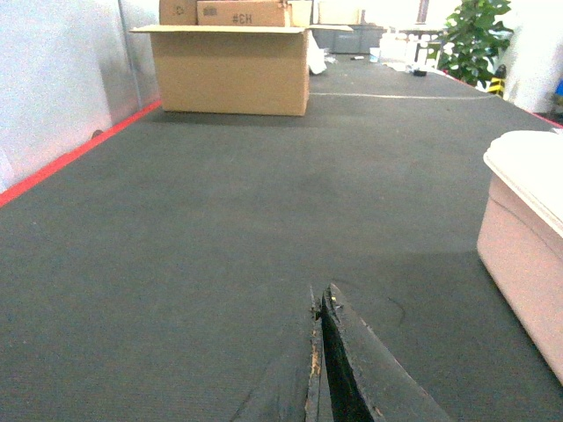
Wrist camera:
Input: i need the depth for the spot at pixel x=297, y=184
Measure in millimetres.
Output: ~691 millimetres
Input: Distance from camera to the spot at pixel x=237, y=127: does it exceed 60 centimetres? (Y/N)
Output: Y
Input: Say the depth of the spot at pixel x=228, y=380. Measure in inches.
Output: ~12.7 inches
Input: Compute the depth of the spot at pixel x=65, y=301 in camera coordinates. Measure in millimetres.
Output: ~408 millimetres
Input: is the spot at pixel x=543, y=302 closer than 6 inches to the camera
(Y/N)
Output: N
